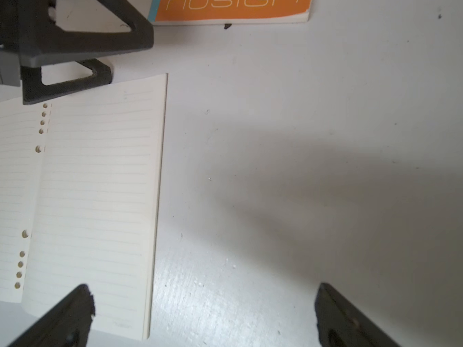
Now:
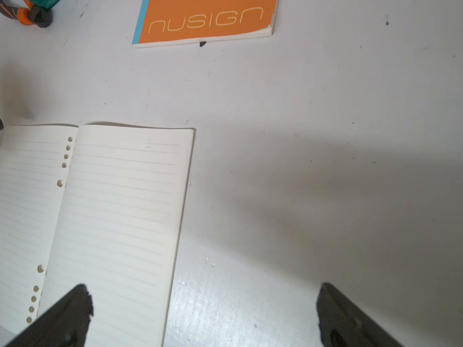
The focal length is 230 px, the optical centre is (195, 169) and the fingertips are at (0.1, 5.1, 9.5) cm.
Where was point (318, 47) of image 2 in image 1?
[360, 39]
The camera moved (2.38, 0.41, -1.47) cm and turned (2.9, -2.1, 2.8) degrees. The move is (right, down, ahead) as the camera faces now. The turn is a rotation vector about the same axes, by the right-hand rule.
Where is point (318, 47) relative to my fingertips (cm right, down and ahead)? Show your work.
Match in image 1: (360, 39)
Lens distortion: small
Corrected for the turn = (360, 39) rotated by (-2.9, 2.1, -2.8) degrees = (362, 43)
Parallax in x = 362 − 318 = 44 px
Pixels from centre = 362 − 195 = 167 px
Depth = (focal length × move right − pixels from centre × move ahead) / parallax = (230 × 2.38 − 167 × (-1.47)) / 44 = (547.4 − (-245.49)) / 44 = 792.89 / 44 = 18.0 cm
Right of the camera ≈ 9.7 cm
Down from the camera ≈ -8.9 cm
Offset = (right, down, depth) − fingertips = (9.7, -8.9, 18.0) − (0.1, 5.1, 9.5) = (9.6, -14.0, 8.5) cm
Between the fingers? no
